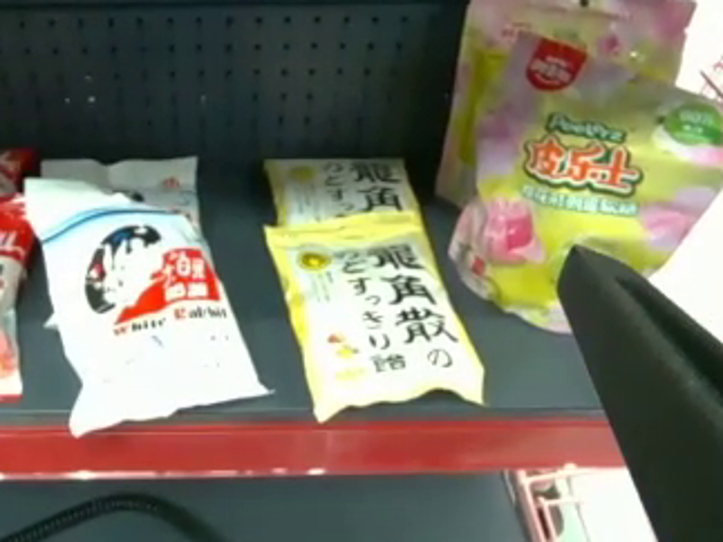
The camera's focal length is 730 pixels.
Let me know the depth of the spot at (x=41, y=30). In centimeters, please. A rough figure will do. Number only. 54
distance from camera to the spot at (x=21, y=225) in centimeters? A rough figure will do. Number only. 52
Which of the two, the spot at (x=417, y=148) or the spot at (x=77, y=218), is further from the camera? spot at (x=417, y=148)
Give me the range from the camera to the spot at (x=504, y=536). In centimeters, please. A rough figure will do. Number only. 84
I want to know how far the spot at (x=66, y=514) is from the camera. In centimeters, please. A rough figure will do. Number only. 76
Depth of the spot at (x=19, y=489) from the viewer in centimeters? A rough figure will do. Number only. 77
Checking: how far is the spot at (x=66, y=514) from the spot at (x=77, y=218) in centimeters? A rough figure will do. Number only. 43
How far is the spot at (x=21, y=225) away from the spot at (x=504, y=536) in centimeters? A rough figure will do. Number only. 61
